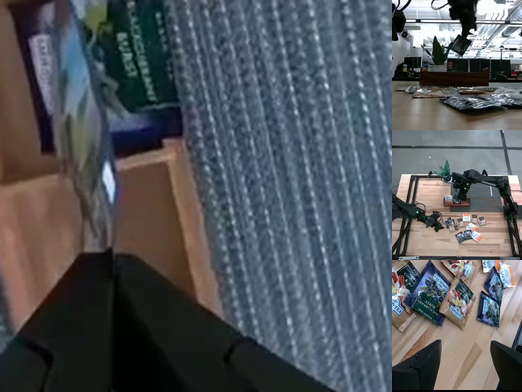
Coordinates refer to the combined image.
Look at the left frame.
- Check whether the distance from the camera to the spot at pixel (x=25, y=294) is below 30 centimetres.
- Yes.
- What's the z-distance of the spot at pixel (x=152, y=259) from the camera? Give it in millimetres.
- 294 millimetres.
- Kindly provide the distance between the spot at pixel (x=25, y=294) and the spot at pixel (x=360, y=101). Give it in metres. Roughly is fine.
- 0.16 metres.
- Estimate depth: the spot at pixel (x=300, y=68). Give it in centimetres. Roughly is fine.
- 30 centimetres.
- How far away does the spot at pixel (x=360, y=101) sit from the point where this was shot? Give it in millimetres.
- 304 millimetres.
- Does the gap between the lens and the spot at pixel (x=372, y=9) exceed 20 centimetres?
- Yes.
